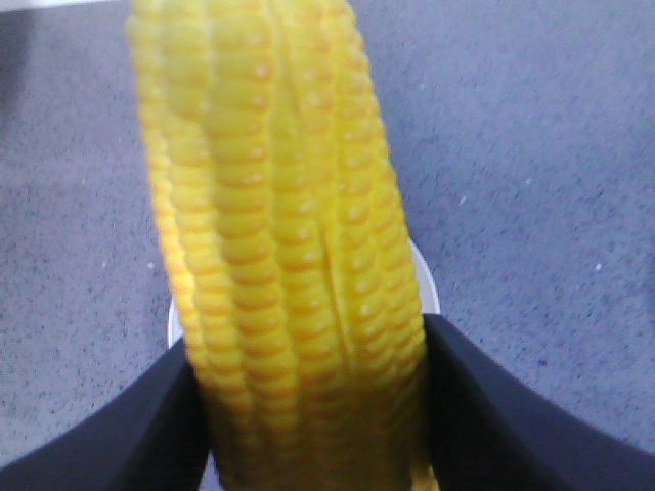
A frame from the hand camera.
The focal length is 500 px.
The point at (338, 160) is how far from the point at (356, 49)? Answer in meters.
About 0.020 m apart.
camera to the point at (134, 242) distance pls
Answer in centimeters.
It's roughly 42.3 cm from the lens.
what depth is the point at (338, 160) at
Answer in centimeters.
I'd say 8.6 cm.
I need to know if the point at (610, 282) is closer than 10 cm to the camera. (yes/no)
no
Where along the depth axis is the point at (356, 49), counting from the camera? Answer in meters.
It's roughly 0.089 m from the lens.
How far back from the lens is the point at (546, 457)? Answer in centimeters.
Somewhere near 6.6 cm.
